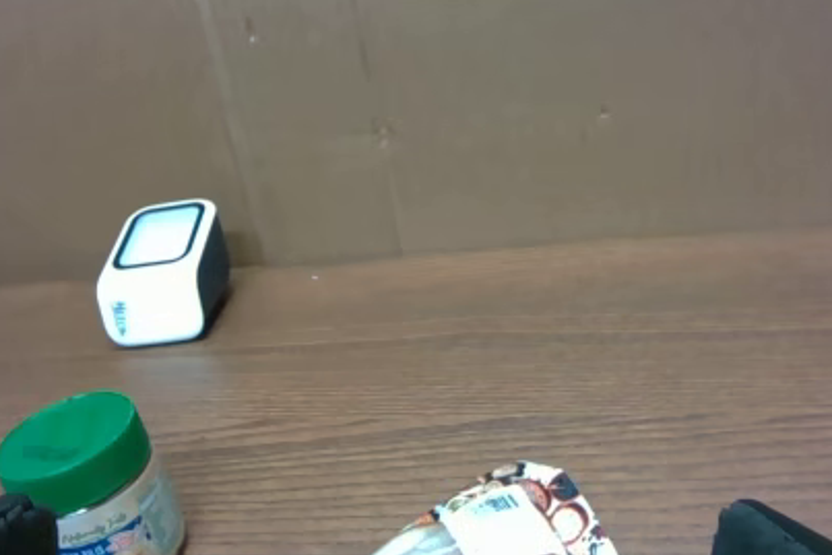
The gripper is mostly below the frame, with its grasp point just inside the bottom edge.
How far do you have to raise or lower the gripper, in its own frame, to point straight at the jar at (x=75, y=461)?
It's 12.2 centimetres down.
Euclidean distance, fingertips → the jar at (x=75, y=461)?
I estimate 25.0 centimetres.
